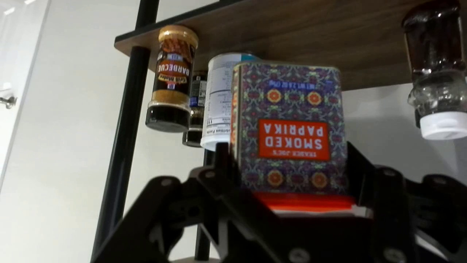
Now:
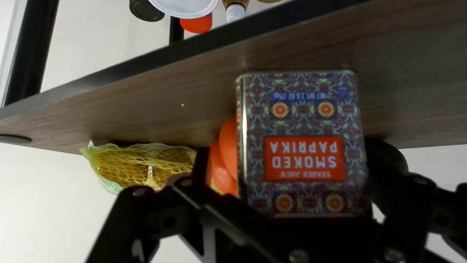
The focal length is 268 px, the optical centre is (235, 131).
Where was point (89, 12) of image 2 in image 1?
[116, 64]
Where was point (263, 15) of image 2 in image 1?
out of view
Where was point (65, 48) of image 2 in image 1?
[90, 95]
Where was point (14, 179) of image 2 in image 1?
[32, 219]
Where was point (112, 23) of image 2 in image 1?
hidden
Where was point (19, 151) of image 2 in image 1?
[38, 191]
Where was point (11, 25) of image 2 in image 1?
[34, 57]
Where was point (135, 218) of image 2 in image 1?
on the gripper
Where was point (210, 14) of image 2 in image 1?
hidden
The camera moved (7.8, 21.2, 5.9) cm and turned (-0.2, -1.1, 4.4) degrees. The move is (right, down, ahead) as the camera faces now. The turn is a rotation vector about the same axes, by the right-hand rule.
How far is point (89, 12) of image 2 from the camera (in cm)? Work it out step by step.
Match in image 1: (116, 64)
Lens distortion: small
With the camera's turn undone = (116, 64) rotated by (0.2, 1.1, -4.4) degrees = (117, 73)
Shift in y = 73 - 12 = 61 px
Pixels from centre = 73 - 131 = -58 px
Depth = (focal length · move down - pixels from centre · move ahead) / shift = (268 · 21.2 - (-58) · 5.9) / 61 = (5681.6 - (-342.2)) / 61 = 6023.8 / 61 = 98.8 cm
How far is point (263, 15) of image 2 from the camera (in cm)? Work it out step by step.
Match in image 1: out of view, so can't triangulate
Estimated depth ≈ 10.8 cm
